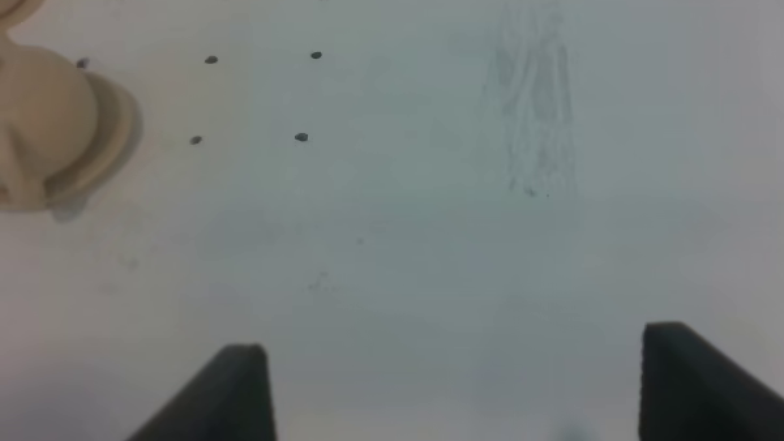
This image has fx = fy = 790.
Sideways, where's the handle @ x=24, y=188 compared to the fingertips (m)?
Approximately 0.208 m to the left.
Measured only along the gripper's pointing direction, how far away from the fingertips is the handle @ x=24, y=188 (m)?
It's 0.306 m.
